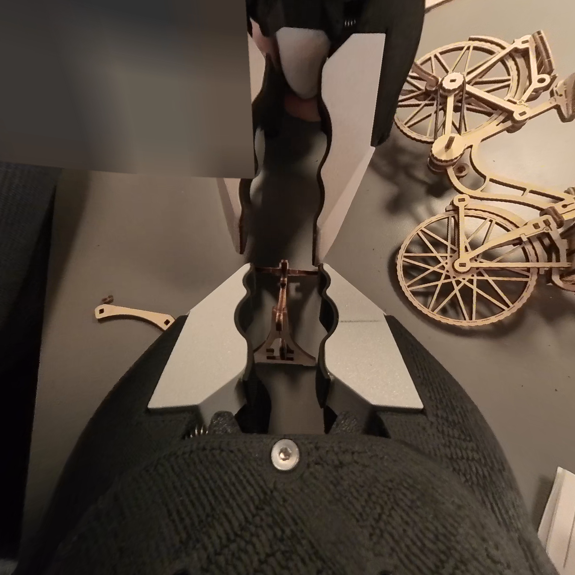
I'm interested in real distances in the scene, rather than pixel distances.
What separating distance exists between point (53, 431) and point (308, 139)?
0.258 meters

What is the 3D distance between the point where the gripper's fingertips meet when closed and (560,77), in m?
0.257

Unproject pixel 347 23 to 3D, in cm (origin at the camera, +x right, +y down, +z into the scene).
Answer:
(2.6, -11.3, 10.3)

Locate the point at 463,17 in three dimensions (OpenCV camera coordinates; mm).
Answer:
(157, -241, 215)

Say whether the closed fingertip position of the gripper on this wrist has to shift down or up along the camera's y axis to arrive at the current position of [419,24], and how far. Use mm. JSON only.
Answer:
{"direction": "up", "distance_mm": 91}

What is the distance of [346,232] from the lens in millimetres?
163

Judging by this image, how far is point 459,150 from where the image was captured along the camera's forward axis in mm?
138

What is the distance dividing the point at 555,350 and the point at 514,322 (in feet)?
0.072

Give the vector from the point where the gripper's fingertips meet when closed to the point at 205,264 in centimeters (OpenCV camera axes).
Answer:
(-5.6, -0.2, 1.3)

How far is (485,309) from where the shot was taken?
0.455ft

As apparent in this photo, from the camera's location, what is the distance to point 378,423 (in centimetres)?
6.2

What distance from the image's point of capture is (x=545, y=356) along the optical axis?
12.9 centimetres

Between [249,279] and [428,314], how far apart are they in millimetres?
103

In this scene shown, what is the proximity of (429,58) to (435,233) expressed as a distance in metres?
0.113

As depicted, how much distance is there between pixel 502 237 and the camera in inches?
5.12

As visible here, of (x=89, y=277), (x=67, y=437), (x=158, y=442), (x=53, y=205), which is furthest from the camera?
(x=53, y=205)

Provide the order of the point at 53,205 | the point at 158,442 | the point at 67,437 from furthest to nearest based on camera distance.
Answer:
the point at 53,205 > the point at 67,437 > the point at 158,442

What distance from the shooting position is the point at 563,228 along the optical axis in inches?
5.59

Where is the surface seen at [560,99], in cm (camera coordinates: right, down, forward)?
(14.9, -10.2, 13.2)

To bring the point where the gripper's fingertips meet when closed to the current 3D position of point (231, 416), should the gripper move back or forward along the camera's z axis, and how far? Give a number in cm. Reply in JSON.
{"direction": "back", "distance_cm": 9.3}

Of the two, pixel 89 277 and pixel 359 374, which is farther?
pixel 89 277

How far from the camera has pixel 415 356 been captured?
77 mm

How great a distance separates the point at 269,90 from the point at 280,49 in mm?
25

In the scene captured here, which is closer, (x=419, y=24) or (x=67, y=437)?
(x=419, y=24)

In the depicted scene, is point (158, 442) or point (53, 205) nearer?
point (158, 442)

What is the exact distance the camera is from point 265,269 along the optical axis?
0.152 meters

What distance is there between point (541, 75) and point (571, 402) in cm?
17.5
